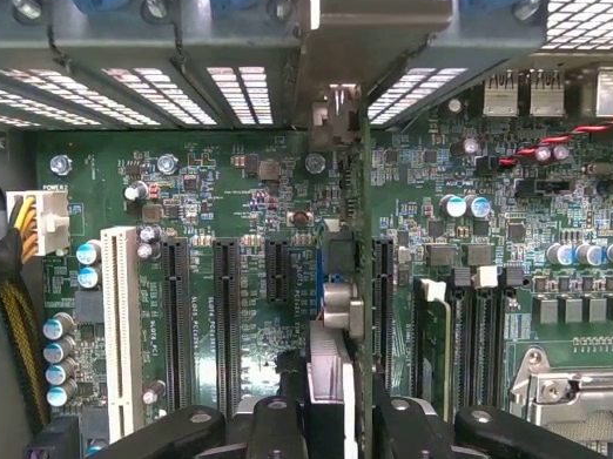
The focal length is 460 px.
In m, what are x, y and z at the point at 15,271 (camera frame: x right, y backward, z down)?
(-0.089, -0.140, 0.013)

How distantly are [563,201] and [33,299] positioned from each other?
0.216 metres

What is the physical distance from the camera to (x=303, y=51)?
83 millimetres

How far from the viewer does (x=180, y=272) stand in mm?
185

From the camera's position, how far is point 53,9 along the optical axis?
7.3cm

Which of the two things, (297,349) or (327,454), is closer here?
(327,454)

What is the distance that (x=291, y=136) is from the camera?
185 millimetres

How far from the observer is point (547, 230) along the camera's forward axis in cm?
19.2

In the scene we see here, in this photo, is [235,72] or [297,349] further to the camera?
[297,349]

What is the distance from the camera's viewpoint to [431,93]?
117 mm

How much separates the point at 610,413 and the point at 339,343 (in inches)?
5.66

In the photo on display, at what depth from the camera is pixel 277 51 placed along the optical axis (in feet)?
0.269

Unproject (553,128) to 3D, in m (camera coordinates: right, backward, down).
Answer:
(0.101, -0.187, -0.041)

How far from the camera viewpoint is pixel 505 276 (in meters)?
0.178

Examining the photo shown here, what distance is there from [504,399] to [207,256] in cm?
13.9

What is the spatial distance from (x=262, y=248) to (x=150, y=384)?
71mm

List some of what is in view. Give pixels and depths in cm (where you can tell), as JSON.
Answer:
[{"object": "motherboard", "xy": [223, 187], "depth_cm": 18.5}, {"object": "gpu", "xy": [342, 241]}]

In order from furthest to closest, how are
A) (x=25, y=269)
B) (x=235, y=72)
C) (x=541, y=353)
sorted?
1. (x=541, y=353)
2. (x=25, y=269)
3. (x=235, y=72)
